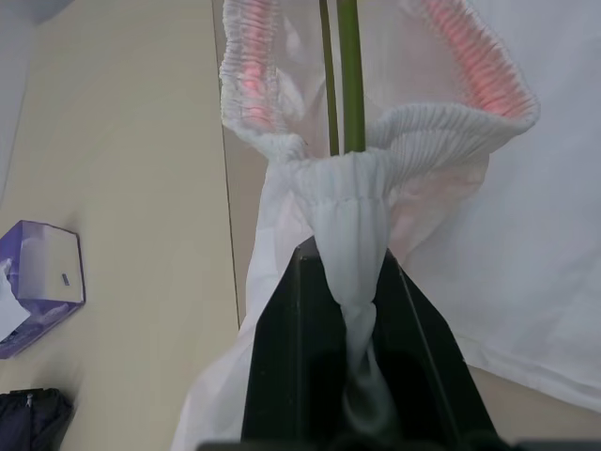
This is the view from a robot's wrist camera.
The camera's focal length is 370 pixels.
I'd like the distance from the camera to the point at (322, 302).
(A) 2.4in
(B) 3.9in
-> A
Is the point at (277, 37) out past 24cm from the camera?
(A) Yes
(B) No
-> B
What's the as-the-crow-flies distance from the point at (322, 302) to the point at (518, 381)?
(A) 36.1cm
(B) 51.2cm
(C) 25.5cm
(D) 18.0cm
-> D
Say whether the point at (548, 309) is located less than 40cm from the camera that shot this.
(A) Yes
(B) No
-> A
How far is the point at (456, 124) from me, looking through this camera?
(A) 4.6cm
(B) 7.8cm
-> B
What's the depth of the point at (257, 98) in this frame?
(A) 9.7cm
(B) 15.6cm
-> A
